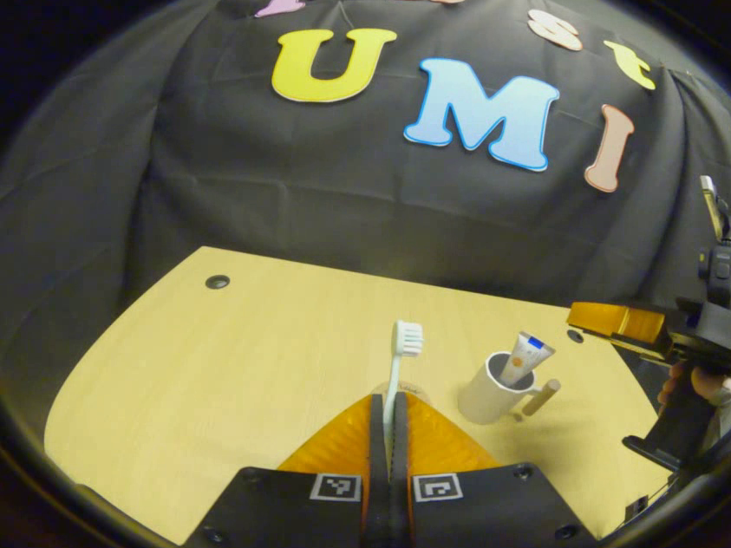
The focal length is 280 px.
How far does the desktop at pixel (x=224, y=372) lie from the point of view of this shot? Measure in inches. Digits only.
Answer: 14.6
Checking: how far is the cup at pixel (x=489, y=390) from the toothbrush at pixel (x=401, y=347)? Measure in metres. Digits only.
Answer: 0.240
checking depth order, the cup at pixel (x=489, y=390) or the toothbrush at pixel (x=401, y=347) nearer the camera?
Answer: toothbrush
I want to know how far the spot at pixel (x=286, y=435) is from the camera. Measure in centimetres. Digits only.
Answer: 29.5
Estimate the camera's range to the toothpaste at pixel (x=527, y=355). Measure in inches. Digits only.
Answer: 10.6
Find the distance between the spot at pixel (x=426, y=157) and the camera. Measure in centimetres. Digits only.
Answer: 68.3
